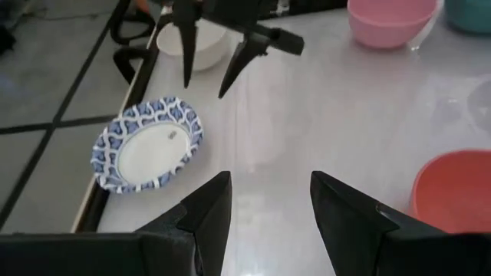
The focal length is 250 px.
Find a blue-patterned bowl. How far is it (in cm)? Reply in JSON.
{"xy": [149, 141], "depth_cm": 44.9}
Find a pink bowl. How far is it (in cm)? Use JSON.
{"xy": [382, 31], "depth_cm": 43.3}
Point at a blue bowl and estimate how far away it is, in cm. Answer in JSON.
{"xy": [472, 21], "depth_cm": 43.1}
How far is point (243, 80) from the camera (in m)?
0.509
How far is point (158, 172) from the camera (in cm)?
41.1
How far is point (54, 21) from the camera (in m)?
2.830
